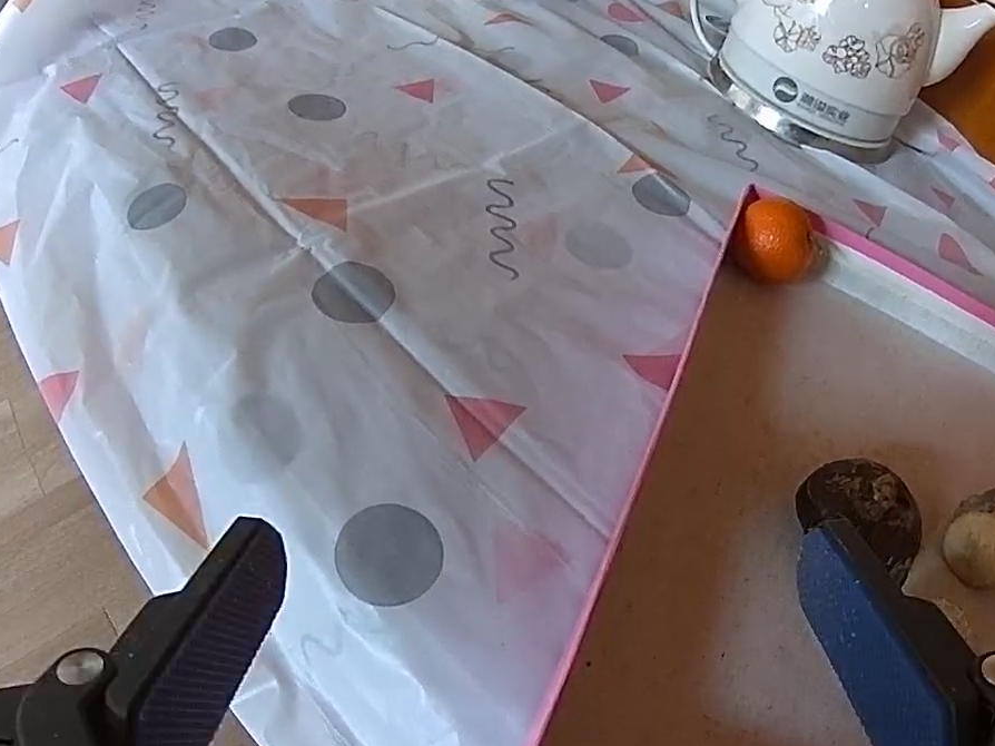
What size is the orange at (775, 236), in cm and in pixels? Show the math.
Physical size ≈ 3.7 cm
Opposite edges: (775, 198), (775, 283)
Size in pixels = 283 - 198 = 85 px
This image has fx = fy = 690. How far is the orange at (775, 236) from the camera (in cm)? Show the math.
Distance from the camera = focal length × physical size / size in pixels = 690 × 3.7 / 85 = 30.0 cm
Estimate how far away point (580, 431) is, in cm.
22.3
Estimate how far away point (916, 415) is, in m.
0.265
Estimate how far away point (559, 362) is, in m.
0.242
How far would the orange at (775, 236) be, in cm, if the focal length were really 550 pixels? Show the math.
Distance from the camera = focal length × physical size / size in pixels = 550 × 3.7 / 85 = 23.9 cm
